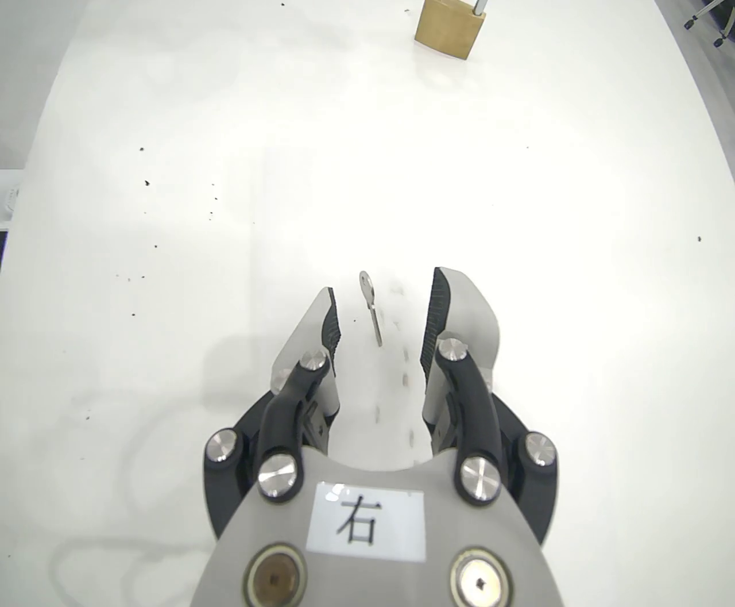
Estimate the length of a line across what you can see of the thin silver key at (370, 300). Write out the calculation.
True size ≈ 4.1 cm
Edge pixels: (362, 270), (382, 342)
Size in the image = √((382 - 362)² + (342 - 270)²) = 75 px
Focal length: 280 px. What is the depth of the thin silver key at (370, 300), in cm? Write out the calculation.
Depth = focal length · true size / size in the image = 280 · 4.1 / 75 = 15.3 cm
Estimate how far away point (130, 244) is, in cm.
15.0
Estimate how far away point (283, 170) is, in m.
0.17
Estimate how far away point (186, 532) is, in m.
0.12
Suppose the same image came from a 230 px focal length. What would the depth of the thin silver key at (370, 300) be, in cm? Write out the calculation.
Depth = focal length · true size / size in the image = 230 · 4.1 / 75 = 12.6 cm
